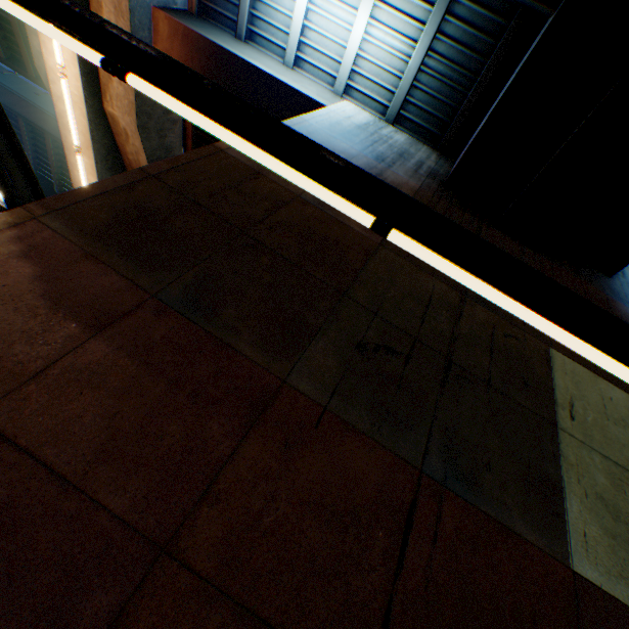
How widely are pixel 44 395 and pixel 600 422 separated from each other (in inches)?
235

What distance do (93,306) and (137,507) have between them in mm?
1759

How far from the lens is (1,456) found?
2.10m

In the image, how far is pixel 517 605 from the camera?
2.49 meters

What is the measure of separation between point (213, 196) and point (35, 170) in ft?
69.9

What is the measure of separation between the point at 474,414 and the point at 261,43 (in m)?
12.0

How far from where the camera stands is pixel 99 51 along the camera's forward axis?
8.14ft

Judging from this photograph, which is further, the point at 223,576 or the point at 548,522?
the point at 548,522

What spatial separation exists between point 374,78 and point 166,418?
10517mm

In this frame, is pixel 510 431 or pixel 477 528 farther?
pixel 510 431

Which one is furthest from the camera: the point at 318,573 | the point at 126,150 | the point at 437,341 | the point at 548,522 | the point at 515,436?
the point at 126,150

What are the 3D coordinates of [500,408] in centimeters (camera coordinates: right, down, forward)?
(216, 109, 376)

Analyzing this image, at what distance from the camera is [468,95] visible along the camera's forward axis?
27.4 feet

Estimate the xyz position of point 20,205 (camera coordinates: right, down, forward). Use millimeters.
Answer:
(-4126, -1538, 4676)

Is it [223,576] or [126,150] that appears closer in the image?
[223,576]

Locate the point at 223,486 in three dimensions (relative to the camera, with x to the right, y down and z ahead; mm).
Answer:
(-659, 1249, 2381)

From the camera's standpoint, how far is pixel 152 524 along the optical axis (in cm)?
212

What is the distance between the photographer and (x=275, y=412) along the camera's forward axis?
2.86m

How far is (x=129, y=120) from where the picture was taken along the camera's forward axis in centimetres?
1104

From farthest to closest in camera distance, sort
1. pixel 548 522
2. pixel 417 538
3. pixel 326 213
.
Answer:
pixel 326 213 > pixel 548 522 > pixel 417 538

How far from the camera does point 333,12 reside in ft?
29.3

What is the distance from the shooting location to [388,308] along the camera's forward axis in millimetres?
4244

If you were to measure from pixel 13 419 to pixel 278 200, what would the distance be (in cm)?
400
